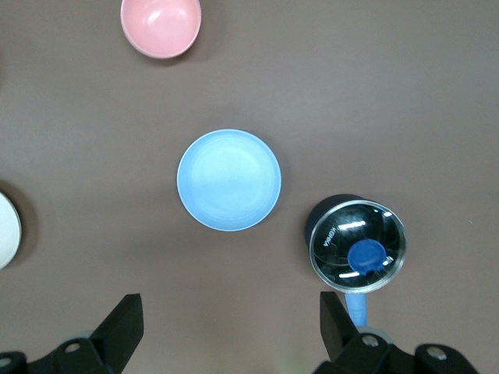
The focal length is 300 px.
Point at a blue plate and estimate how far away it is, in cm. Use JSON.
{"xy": [229, 171], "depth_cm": 59.2}
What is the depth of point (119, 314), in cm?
12.7
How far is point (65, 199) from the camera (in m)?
0.61
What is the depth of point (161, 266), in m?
0.62
